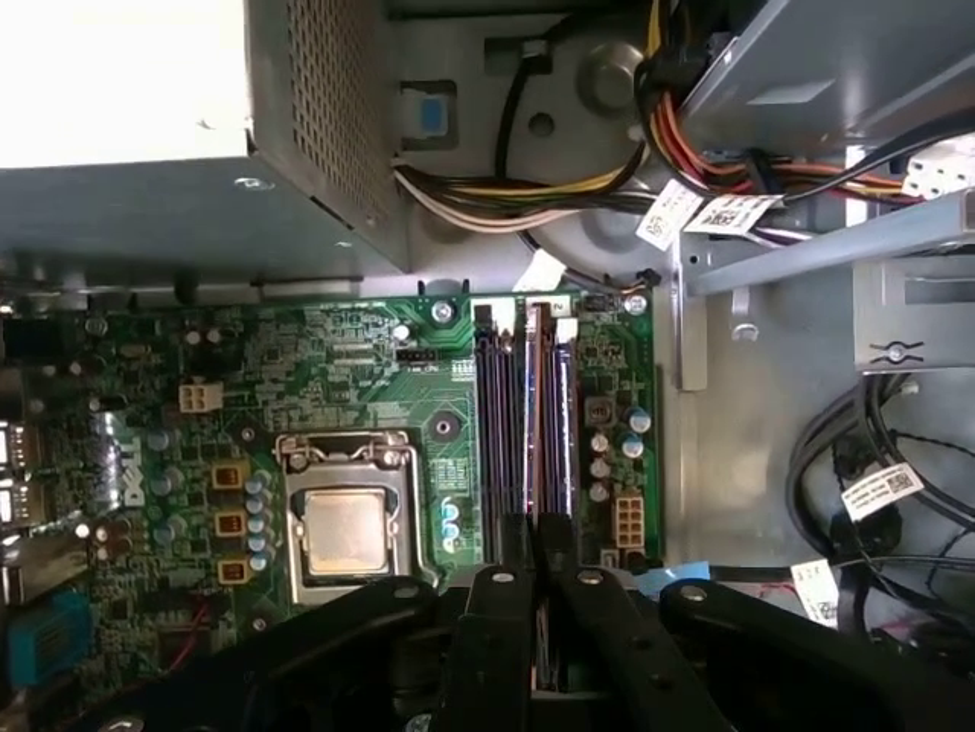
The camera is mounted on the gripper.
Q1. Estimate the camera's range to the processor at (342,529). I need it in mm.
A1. The distance between the lens and the processor at (342,529) is 226 millimetres.

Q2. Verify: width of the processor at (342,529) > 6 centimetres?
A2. Nope.

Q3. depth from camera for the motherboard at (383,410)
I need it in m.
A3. The range from the camera to the motherboard at (383,410) is 0.228 metres.

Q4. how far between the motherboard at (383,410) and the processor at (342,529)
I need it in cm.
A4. A straight line from the motherboard at (383,410) to the processor at (342,529) would be 4.7 centimetres long.

